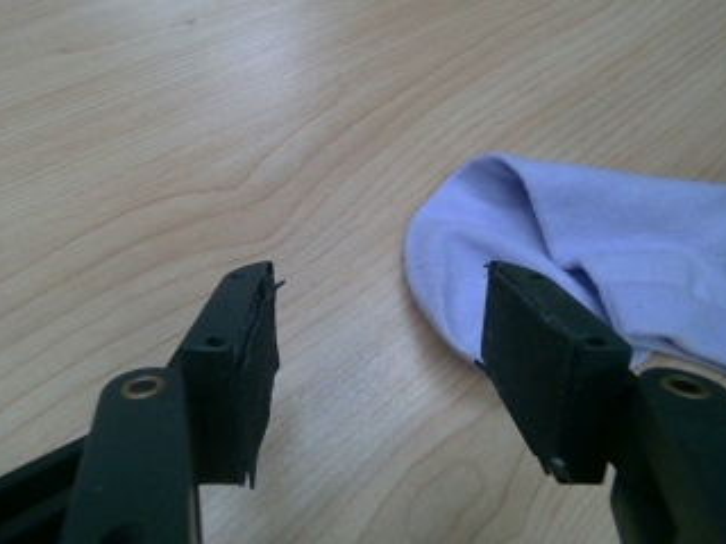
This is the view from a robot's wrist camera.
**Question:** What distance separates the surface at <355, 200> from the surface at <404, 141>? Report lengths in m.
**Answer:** Approximately 0.035 m.

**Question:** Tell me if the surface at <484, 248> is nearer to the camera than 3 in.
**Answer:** No

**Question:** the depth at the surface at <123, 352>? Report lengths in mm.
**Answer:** About 134 mm from the camera.

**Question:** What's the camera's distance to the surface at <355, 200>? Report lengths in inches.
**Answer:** It's 6.7 in away.

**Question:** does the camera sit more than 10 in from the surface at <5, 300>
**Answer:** No

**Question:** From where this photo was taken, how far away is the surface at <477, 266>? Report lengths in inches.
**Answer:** Maybe 6.1 in.

